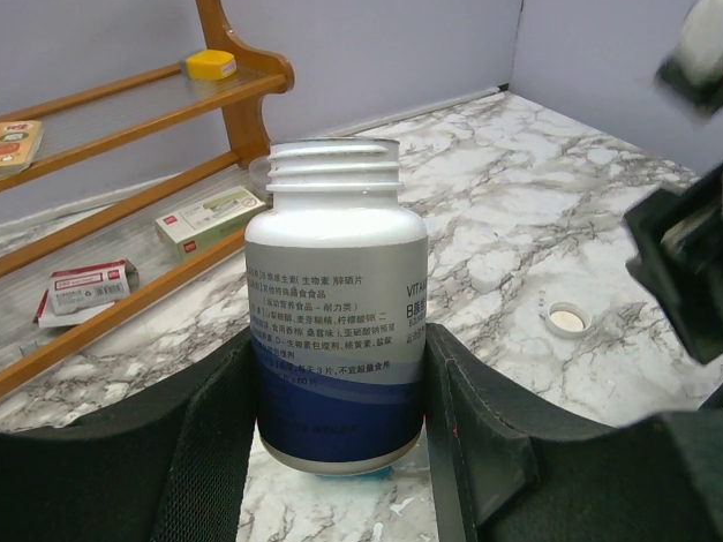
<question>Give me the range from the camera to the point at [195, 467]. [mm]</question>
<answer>85</answer>
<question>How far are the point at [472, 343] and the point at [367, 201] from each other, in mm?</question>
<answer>332</answer>
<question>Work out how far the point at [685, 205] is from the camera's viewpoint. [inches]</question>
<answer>6.6</answer>
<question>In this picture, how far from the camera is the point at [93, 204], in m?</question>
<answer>0.604</answer>
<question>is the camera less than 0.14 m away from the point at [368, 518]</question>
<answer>no</answer>
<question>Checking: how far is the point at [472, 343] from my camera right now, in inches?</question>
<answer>16.4</answer>
